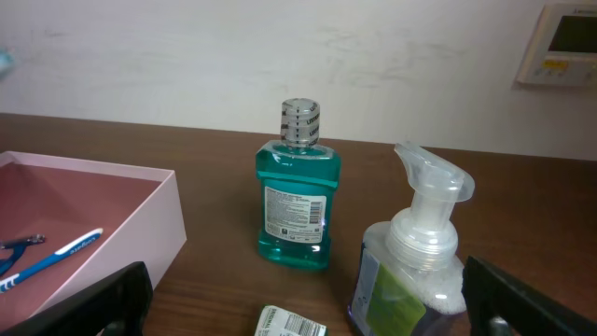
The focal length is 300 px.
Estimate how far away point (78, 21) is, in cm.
56.1
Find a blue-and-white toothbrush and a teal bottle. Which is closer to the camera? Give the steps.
Blue-and-white toothbrush: at (88, 238), depth ≈ 33.4 cm
Teal bottle: at (299, 164), depth ≈ 25.6 cm
Compare the depths: 25.6 < 33.4
Closer: teal bottle
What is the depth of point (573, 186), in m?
0.51
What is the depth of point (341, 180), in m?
0.49
